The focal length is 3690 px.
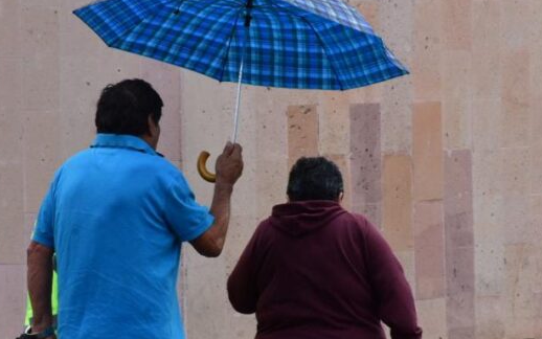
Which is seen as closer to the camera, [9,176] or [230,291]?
[230,291]

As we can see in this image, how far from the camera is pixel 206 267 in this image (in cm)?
2183

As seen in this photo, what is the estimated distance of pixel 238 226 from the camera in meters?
22.1

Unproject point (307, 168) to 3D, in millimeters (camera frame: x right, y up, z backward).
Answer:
(149, 2, -15277)

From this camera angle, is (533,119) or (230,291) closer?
(230,291)

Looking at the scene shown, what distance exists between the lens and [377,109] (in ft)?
76.2

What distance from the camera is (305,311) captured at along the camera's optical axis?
1488 centimetres

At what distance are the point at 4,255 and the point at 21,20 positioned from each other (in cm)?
141

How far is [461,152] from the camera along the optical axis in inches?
943

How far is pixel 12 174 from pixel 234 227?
1369 mm

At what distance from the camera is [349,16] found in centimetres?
1492

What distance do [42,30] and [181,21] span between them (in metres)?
6.88

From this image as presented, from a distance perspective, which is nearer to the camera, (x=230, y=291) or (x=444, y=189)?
(x=230, y=291)

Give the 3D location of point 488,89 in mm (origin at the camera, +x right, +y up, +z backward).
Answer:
(1420, 523, -24151)

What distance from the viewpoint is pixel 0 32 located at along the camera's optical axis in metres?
22.0

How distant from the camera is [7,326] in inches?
869

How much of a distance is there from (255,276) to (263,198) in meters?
7.00

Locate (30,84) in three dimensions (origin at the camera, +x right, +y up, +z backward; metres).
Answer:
(-1.43, 0.51, -21.89)

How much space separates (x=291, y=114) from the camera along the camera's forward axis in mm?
22447

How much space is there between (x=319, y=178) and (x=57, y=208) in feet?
6.18

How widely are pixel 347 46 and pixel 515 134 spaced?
30.5ft
